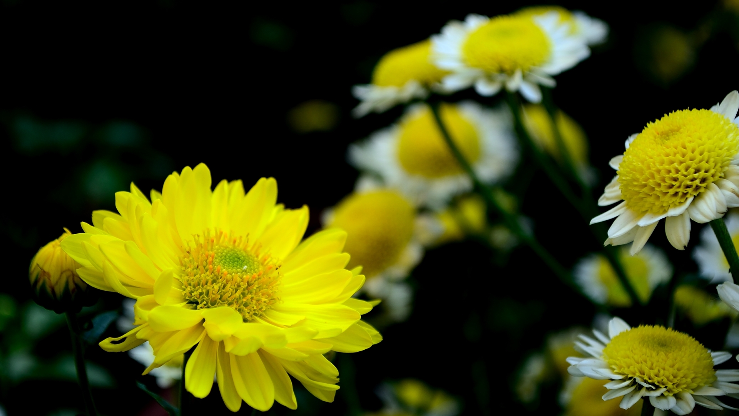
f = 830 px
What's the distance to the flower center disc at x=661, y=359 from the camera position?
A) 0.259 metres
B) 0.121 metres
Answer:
B) 0.121 metres
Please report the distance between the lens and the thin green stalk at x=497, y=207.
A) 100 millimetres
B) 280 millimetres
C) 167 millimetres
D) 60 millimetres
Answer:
C) 167 millimetres
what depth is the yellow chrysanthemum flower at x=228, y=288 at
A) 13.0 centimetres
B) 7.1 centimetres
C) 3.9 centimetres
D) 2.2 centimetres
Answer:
A) 13.0 centimetres
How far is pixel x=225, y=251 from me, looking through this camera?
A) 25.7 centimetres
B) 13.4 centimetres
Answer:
B) 13.4 centimetres
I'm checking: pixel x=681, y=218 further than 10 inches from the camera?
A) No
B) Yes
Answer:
A) No
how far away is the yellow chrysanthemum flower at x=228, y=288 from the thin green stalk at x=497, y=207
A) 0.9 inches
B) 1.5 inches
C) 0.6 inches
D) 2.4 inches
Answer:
D) 2.4 inches
